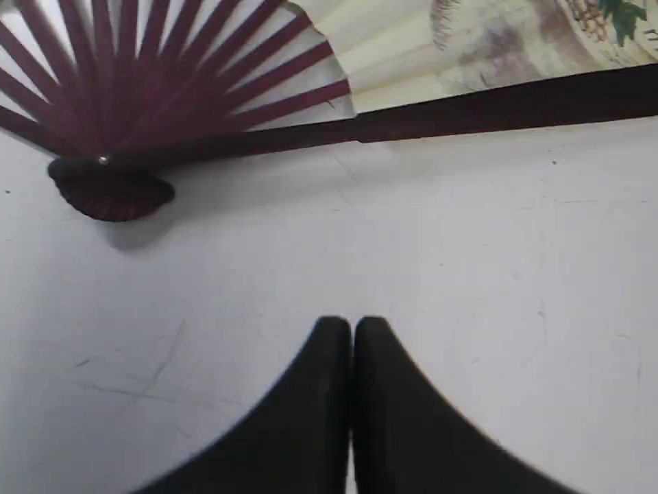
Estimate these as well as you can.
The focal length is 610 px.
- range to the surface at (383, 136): 296 mm
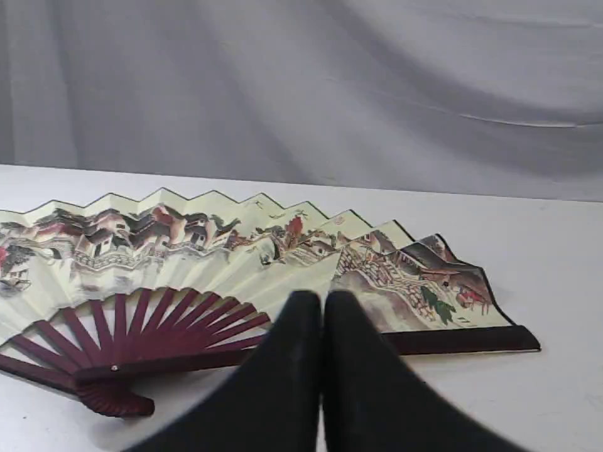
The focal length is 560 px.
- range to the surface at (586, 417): 378 mm
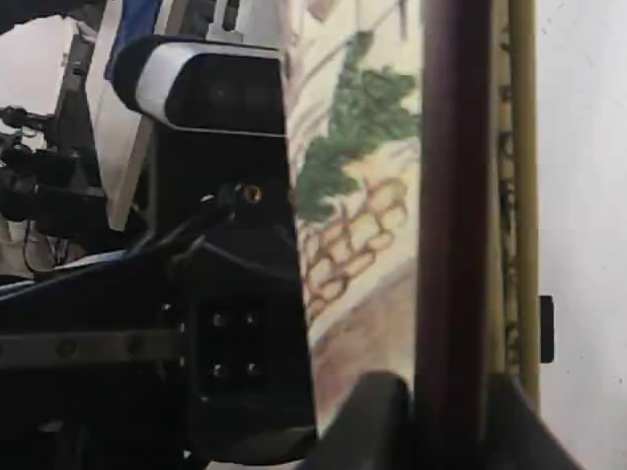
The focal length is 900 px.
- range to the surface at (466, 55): 102 mm
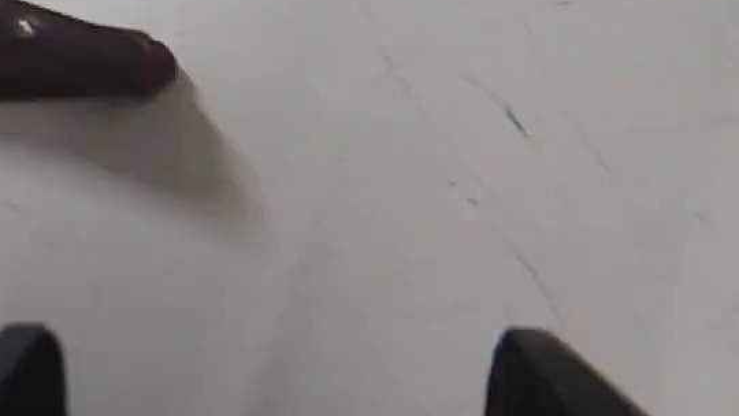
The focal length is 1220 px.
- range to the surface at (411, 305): 252 mm
